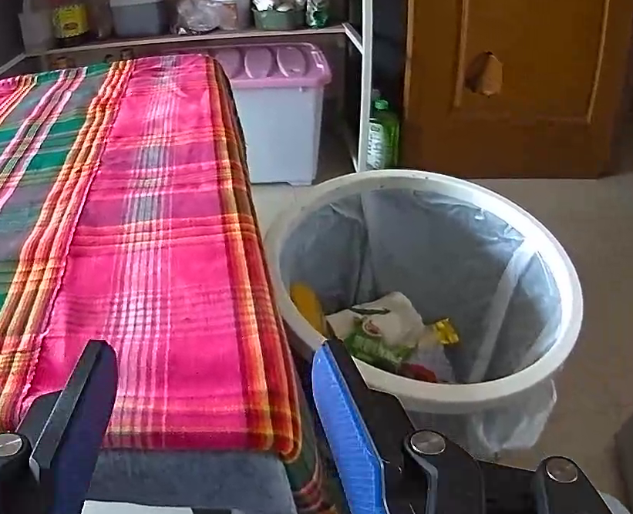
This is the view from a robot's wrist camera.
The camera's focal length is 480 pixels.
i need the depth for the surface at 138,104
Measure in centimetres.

That's 44.1 centimetres.

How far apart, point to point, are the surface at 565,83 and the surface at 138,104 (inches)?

The distance is about 49.4 inches.

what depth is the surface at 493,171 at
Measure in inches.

53.3 inches, roughly.

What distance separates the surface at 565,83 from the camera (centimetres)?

It's 120.4 centimetres away.

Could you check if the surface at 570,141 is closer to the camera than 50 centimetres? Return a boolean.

false

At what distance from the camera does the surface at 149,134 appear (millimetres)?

About 387 millimetres from the camera.

